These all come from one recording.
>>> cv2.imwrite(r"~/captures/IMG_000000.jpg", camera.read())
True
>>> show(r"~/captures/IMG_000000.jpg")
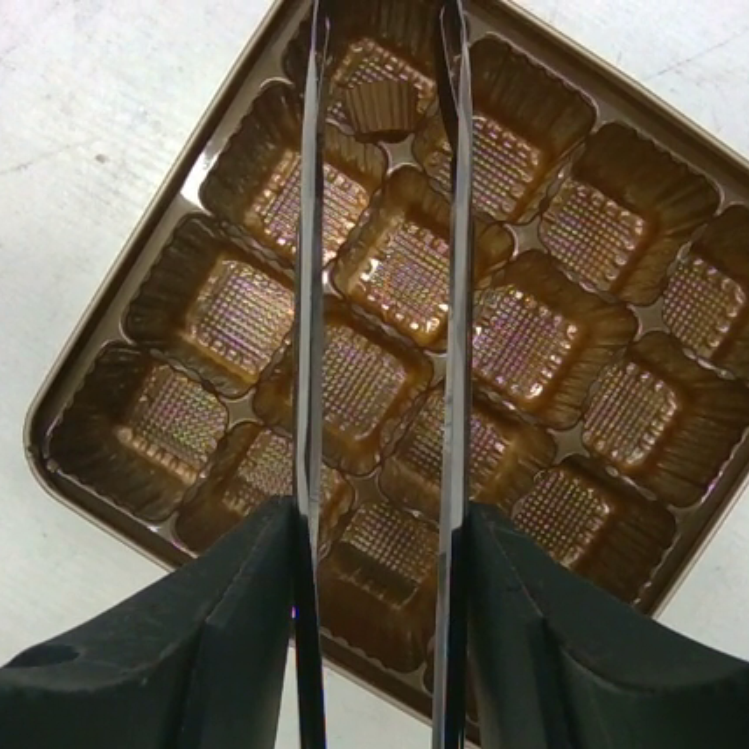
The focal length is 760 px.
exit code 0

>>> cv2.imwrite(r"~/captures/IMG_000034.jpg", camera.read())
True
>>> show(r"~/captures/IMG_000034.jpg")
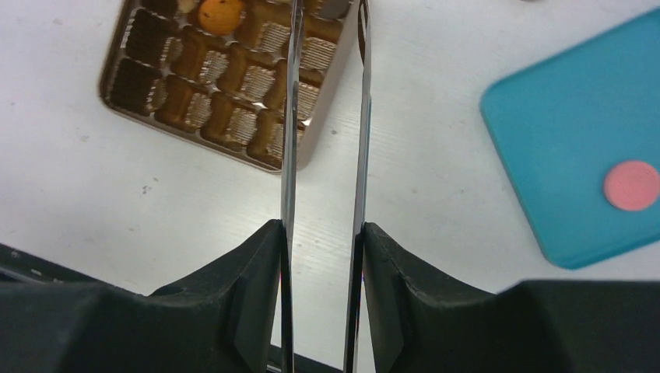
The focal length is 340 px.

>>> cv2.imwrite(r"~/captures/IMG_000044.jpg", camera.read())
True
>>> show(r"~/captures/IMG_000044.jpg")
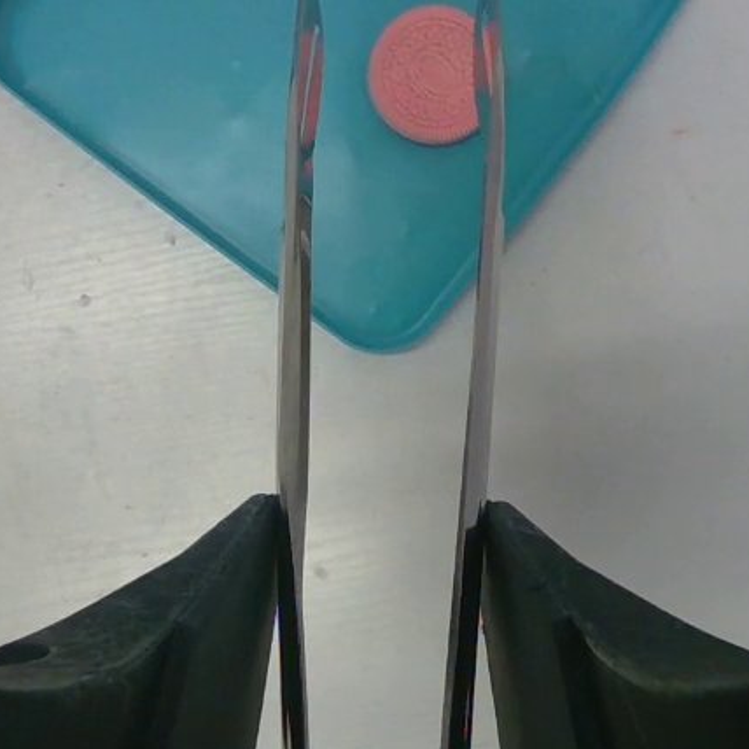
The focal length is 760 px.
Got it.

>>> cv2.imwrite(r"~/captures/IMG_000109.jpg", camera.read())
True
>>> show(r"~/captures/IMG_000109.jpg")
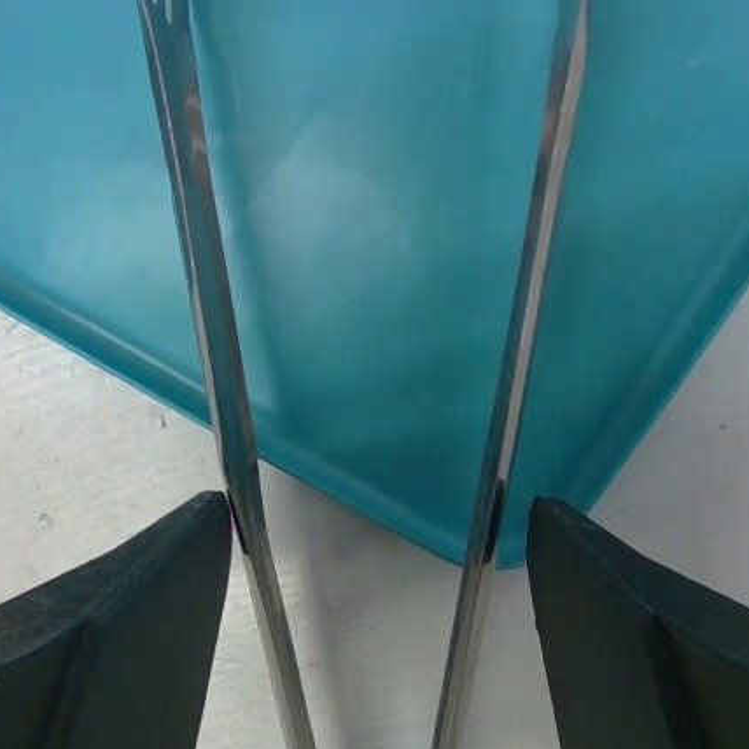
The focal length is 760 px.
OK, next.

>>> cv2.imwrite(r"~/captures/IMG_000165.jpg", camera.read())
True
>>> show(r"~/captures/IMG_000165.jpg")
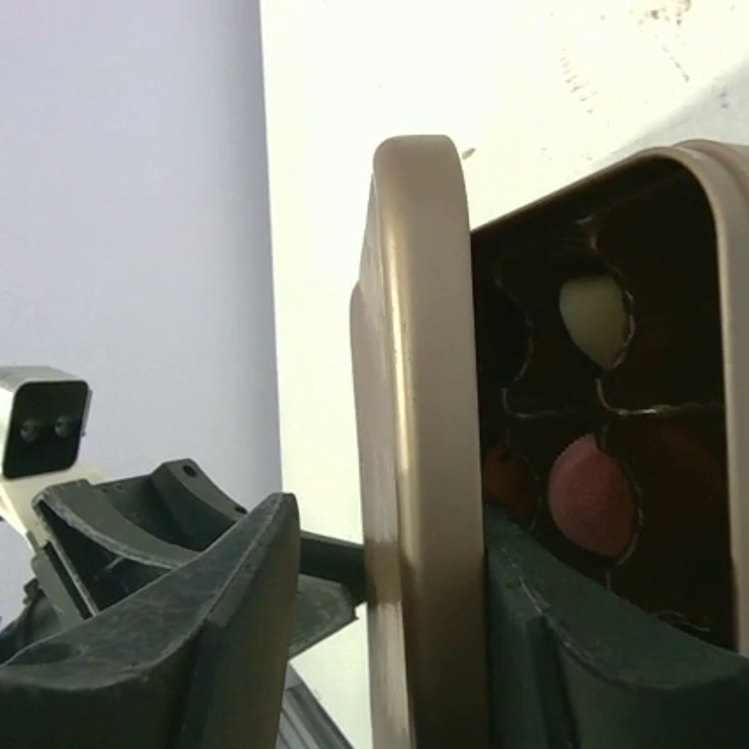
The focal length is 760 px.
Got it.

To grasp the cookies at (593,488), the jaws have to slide right.
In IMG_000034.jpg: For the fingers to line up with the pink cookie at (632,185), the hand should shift 27 cm to the right.
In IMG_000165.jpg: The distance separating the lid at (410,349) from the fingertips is 5 cm.
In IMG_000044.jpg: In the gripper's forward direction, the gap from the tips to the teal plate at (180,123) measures 16 cm.
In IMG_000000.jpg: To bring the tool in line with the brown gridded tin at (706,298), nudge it right.
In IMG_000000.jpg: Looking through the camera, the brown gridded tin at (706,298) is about 25 cm away.
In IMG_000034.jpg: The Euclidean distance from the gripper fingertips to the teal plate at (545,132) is 26 cm.
